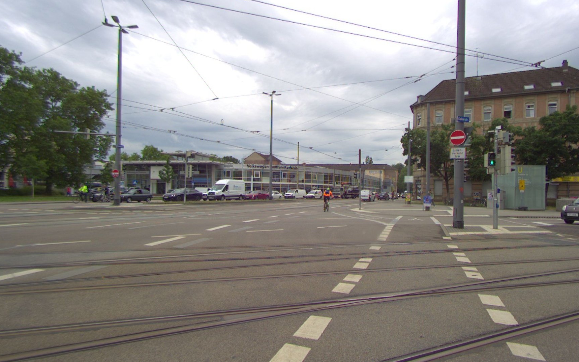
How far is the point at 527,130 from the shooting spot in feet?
135

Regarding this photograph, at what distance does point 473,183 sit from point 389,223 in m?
44.2

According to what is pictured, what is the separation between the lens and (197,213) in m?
17.7

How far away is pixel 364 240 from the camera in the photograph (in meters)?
9.63

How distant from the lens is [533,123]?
157 feet

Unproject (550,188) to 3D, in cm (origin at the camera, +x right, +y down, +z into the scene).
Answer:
(3665, 106, 4685)

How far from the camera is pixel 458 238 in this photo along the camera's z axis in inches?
407

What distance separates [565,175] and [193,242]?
2156 inches

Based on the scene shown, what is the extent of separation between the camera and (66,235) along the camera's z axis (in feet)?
29.5

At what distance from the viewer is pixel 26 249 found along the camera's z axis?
7.24 m

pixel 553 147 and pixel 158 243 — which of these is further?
pixel 553 147

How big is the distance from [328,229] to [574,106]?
5212cm

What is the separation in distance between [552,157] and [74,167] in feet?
223

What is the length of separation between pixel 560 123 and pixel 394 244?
40.7 m

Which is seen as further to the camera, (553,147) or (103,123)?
(103,123)

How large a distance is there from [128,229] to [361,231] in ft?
24.7

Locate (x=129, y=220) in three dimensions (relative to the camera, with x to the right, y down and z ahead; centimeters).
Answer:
(-641, 151, 1324)

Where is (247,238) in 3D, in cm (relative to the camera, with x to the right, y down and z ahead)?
(-120, 157, 937)

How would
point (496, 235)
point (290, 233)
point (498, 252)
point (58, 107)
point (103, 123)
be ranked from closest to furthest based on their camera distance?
point (498, 252)
point (290, 233)
point (496, 235)
point (58, 107)
point (103, 123)

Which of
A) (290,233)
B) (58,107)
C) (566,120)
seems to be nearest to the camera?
(290,233)

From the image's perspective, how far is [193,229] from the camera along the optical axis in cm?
1076

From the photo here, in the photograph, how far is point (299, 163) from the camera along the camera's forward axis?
7966cm

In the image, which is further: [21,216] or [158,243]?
[21,216]
